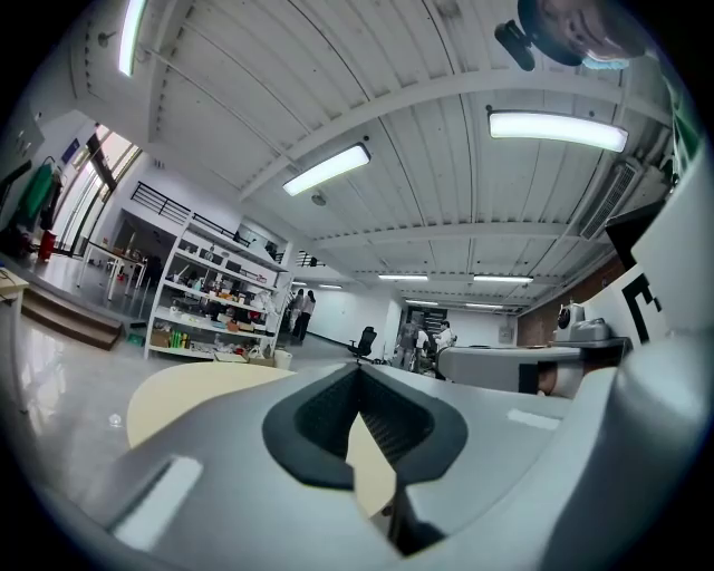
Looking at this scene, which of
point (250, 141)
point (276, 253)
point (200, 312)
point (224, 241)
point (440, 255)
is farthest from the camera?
point (276, 253)

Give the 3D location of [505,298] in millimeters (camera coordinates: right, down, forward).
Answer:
(4754, 544, 4227)

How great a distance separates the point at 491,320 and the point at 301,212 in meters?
6.50

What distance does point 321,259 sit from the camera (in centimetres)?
427.8

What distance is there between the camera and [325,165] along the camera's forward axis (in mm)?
1427

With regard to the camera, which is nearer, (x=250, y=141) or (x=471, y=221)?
(x=250, y=141)

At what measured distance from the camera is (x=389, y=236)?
2.84 meters

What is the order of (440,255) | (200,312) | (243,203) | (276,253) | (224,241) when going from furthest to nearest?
(276,253)
(200,312)
(440,255)
(243,203)
(224,241)

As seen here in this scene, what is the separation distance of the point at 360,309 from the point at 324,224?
3274mm

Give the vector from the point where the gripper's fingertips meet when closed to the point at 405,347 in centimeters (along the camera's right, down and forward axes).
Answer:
(133.0, 170.8, 406.4)

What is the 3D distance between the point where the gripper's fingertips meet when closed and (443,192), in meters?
2.33

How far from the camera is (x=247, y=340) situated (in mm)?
2655

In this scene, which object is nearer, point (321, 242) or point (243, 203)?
point (243, 203)

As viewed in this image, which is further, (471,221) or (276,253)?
(276,253)

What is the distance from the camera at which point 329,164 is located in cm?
140.5

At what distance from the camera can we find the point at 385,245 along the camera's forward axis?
3.49m

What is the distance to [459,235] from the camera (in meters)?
2.21

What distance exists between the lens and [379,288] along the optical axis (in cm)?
549.1

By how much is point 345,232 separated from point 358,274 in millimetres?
2121

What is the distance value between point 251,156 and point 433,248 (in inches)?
134.04

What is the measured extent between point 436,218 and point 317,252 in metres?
2.86

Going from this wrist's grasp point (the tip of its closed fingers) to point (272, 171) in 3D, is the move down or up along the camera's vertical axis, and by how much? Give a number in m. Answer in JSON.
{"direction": "up", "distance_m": 1.439}

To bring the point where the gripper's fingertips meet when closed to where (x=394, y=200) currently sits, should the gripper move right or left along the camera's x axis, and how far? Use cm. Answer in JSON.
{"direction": "right", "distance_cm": 54.2}

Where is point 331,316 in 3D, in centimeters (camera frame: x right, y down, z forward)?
(-84.9, 128.7, 603.3)

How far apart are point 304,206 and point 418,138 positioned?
2121 millimetres

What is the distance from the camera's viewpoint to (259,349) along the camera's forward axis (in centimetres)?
238.3

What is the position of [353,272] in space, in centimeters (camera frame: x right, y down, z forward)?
(-6.3, -27.0, 528.9)
